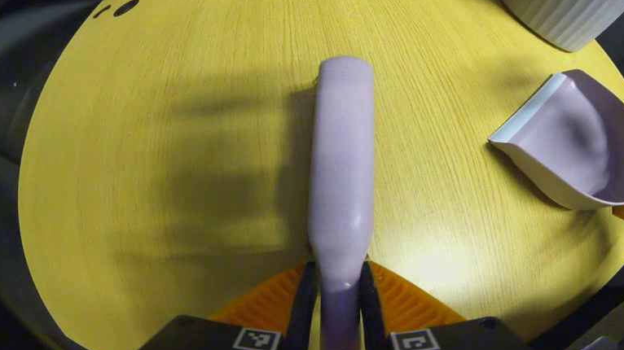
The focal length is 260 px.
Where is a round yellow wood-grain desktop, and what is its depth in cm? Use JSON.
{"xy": [180, 177], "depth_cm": 17.5}
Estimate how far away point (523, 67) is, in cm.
23.4
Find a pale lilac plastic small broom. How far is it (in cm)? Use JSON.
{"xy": [341, 177], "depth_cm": 11.1}
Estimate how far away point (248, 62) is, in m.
0.215
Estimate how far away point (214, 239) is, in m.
0.162
